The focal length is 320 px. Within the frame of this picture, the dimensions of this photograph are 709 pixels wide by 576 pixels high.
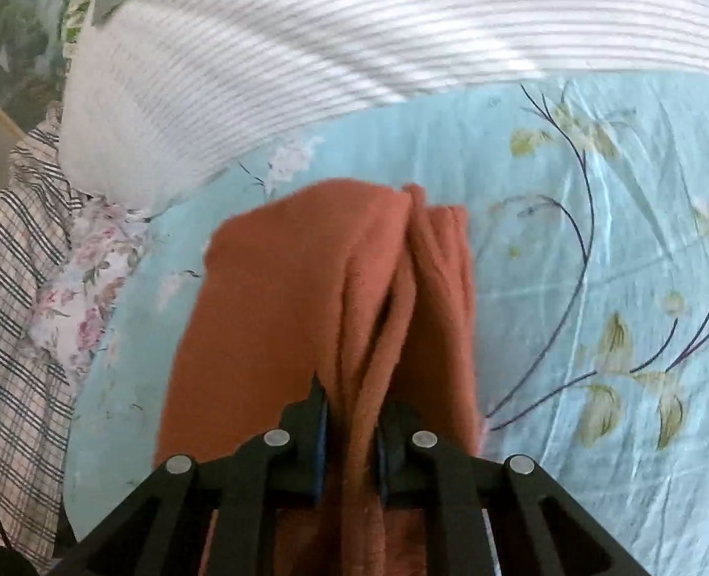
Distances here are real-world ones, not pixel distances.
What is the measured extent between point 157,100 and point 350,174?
266 mm

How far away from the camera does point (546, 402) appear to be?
9.5 centimetres

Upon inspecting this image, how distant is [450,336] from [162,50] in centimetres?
35.5

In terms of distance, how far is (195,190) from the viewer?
0.408 metres

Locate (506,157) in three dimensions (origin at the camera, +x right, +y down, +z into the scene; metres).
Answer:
(0.080, -0.069, 0.148)

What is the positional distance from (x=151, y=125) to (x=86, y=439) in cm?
51.4

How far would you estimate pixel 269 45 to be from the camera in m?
0.202

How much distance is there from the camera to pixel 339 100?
9.33 inches

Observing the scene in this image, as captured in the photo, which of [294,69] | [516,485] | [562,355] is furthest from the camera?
[294,69]

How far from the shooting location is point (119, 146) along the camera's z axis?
14.17 inches

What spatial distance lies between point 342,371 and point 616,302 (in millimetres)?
103

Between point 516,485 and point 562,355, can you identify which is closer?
point 516,485

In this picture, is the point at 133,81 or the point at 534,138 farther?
the point at 133,81

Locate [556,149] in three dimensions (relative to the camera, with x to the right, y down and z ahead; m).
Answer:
(0.103, -0.071, 0.129)

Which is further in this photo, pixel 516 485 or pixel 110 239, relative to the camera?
pixel 110 239

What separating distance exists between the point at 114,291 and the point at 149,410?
0.379 m

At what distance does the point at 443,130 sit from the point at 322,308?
148 millimetres

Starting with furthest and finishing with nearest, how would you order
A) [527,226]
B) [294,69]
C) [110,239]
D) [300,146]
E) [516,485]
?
[110,239] → [300,146] → [294,69] → [527,226] → [516,485]

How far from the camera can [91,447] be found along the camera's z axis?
337 mm

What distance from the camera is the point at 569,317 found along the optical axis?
10.1cm

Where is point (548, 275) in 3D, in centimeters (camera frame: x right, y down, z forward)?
(7.8, -0.5, 11.3)

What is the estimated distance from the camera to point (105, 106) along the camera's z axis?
0.948ft

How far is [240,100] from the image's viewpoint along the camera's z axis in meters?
0.259
